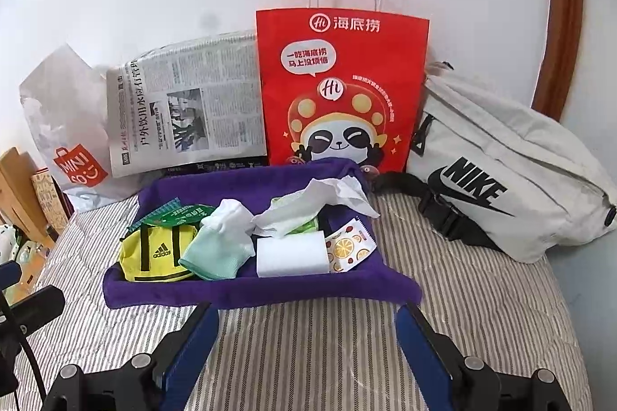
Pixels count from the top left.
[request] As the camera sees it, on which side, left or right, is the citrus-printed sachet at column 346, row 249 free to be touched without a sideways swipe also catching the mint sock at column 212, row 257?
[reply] Right.
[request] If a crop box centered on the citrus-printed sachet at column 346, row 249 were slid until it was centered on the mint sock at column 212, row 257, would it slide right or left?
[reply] Left.
